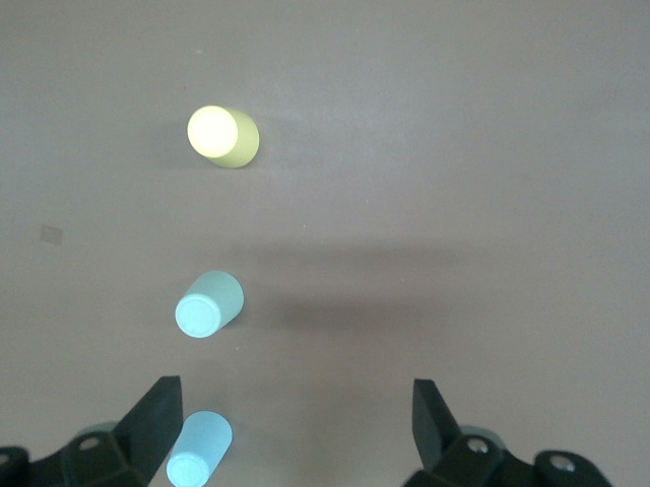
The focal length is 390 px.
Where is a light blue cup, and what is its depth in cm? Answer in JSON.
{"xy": [213, 299], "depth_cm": 47.3}
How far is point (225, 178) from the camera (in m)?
0.528
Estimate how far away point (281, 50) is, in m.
0.500
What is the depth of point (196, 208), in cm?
53.4
